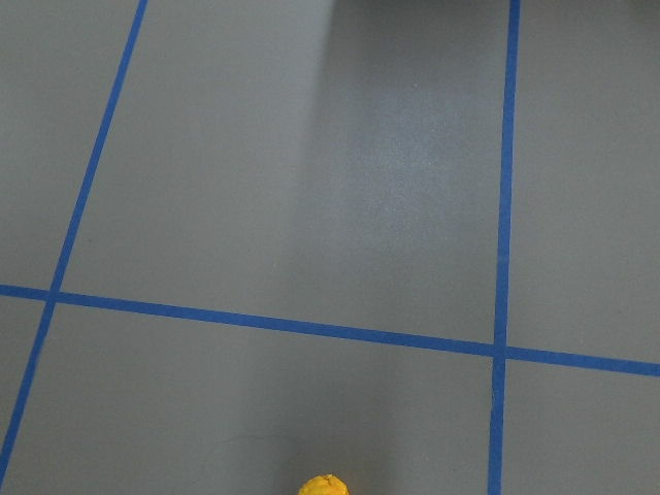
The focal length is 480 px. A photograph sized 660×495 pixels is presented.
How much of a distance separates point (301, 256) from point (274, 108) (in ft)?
0.509

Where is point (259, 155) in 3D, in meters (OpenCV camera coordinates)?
(-0.069, -0.088, 0.461)

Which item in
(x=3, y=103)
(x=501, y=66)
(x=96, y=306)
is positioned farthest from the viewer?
(x=3, y=103)

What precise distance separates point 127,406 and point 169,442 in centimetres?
4.9

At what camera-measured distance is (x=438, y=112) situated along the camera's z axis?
1.497 feet

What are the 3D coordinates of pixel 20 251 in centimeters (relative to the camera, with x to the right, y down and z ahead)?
(-29.8, 0.5, 45.7)

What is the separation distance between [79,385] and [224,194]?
21.1 cm

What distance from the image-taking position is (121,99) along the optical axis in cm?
49.4

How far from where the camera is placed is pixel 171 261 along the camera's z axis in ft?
1.442

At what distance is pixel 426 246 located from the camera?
42.1cm

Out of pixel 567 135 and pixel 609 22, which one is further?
pixel 609 22

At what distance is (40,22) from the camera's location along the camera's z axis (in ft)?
1.749

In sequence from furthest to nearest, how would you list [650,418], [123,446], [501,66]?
[501,66] → [123,446] → [650,418]

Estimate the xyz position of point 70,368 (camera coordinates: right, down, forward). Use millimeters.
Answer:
(-230, 109, 420)

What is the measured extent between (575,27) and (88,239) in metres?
0.518

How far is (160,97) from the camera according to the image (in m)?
0.490

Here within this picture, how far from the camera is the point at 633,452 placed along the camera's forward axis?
363 millimetres

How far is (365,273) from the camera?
42.0 cm

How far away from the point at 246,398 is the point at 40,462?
0.183 metres

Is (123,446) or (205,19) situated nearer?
(123,446)

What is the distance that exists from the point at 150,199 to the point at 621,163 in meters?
0.437

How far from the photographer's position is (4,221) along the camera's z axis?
0.467m

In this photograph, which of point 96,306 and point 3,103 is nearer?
point 96,306
